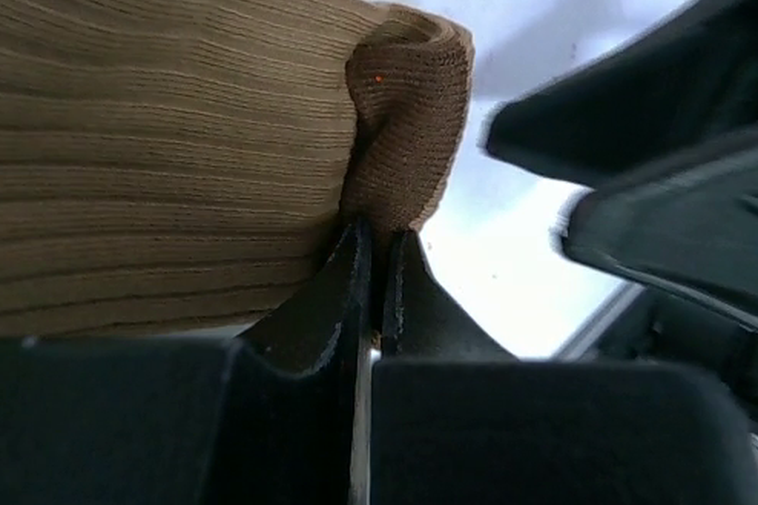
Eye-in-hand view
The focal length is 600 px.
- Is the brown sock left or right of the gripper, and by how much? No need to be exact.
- Left 4 centimeters.
